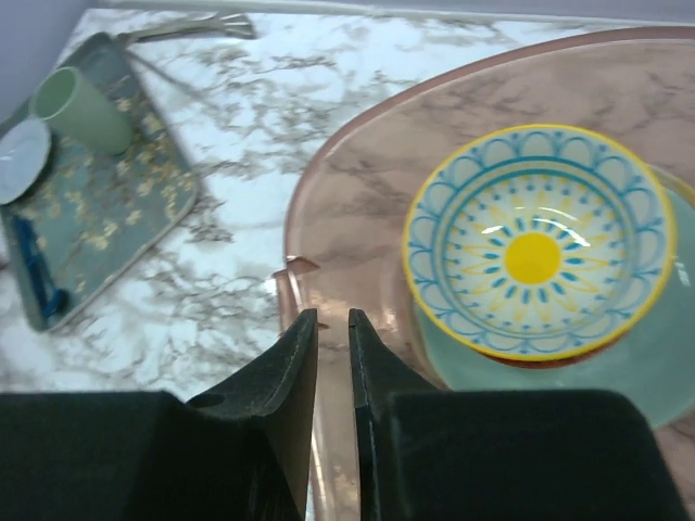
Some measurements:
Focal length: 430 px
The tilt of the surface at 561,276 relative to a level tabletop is 12°.
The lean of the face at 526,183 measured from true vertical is 39°.
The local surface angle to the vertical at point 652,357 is 81°.
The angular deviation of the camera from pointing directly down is 27°.
